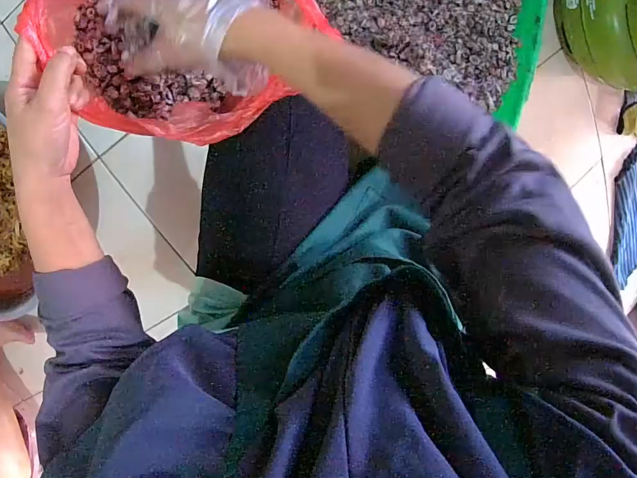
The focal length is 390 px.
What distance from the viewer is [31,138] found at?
22.0 centimetres

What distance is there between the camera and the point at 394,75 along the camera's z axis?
0.252 meters

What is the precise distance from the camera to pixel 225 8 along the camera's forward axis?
25.0 cm

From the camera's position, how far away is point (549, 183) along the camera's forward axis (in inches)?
9.05

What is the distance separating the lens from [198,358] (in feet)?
0.864

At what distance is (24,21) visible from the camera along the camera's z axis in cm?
20.1

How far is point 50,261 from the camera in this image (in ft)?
0.867

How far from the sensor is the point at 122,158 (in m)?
0.546
